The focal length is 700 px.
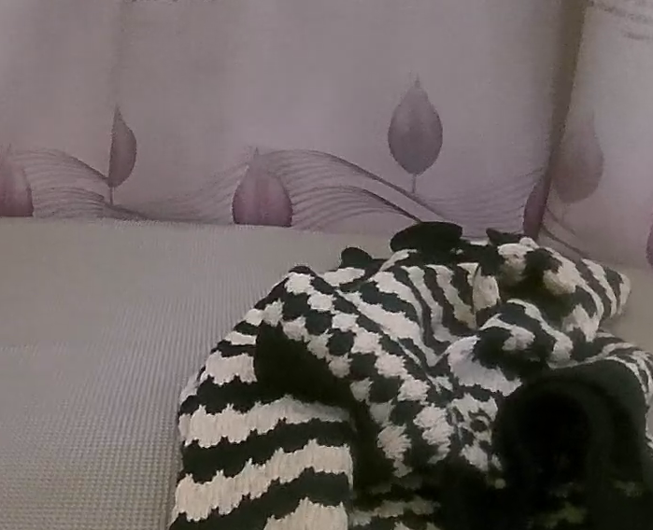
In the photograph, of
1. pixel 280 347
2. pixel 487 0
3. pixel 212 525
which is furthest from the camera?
pixel 487 0

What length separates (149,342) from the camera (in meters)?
0.420

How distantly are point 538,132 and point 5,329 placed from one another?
1.684ft

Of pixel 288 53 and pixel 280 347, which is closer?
pixel 280 347

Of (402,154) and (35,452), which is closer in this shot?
(35,452)

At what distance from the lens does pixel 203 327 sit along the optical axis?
0.448 metres

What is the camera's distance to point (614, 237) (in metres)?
0.690

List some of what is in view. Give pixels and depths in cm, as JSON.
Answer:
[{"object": "small black-and-cream striped knit garment", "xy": [372, 480], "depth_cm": 27.7}]

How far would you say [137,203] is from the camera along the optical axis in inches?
25.13

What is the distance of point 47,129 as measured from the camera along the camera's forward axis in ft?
1.965

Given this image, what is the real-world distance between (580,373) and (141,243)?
41.6cm

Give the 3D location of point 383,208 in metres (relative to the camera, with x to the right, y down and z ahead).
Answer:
(0.056, -0.057, 0.676)

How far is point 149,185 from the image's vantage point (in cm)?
63.3

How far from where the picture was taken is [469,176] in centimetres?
66.9

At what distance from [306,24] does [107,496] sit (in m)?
0.454

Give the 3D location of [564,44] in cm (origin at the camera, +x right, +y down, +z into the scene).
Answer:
(23.0, -22.3, 61.7)

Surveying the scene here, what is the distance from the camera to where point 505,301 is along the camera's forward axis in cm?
41.5

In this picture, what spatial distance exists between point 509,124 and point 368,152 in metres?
0.142
